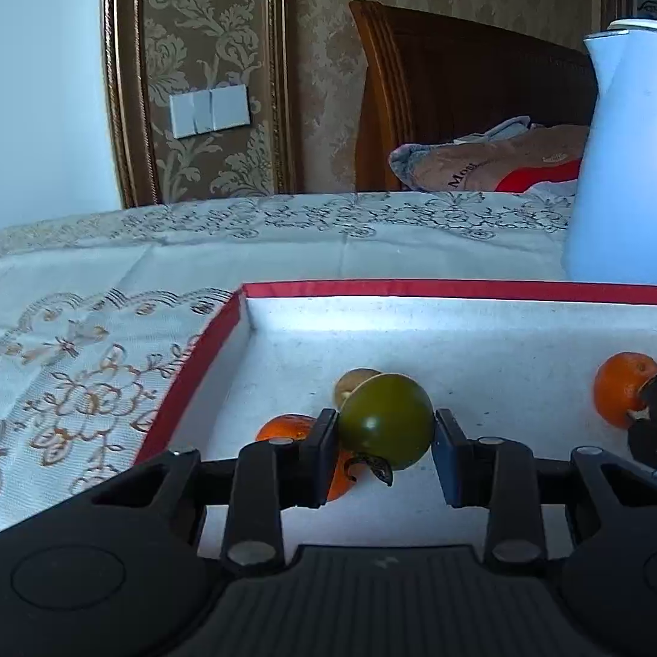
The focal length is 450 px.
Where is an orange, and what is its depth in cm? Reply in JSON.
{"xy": [625, 371], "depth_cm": 21.0}
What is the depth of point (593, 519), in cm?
6.8
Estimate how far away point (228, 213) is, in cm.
51.3
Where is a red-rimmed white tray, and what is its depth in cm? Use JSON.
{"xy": [508, 355], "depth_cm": 27.4}
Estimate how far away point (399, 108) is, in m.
1.09
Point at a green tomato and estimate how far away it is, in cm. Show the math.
Pixel: (388, 415)
Edge pixels: (373, 457), (406, 376)
Apparent span = sqrt((406 - 373)^2 + (457 - 376)^2) = 87 px
Physical span: about 3.0 cm
Distance from the camera = focal length * physical span / apparent span = 450 * 3.0 / 87 = 15.5 cm
